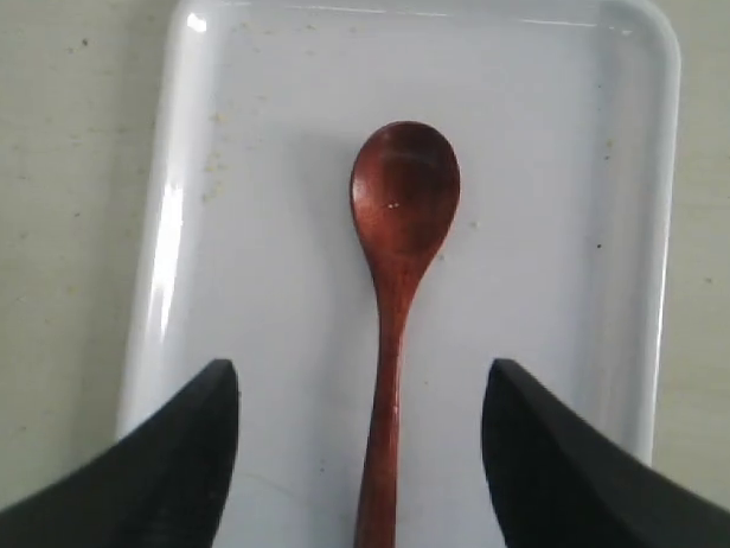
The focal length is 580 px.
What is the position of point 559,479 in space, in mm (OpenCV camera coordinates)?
(27, 29, 83)

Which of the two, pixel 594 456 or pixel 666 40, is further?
pixel 666 40

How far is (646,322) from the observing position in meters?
0.217

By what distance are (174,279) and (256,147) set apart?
0.063 m

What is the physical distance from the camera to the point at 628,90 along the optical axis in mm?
225

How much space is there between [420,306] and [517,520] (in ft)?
0.422

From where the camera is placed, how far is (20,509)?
7.0 centimetres

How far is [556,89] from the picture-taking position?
0.229 m

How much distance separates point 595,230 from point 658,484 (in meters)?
0.160

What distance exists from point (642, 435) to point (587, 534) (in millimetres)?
159

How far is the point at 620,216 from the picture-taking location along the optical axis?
0.729ft

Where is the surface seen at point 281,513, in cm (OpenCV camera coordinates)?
(-3.2, 9.0, 22.6)

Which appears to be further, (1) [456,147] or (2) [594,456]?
(1) [456,147]

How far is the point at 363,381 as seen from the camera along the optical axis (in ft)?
0.745

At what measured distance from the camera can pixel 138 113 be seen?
0.246 m

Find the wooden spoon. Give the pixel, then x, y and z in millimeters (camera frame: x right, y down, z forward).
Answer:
[403, 195], at (15, -30, 220)

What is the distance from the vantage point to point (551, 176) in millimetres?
227

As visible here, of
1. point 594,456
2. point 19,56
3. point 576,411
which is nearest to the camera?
point 594,456
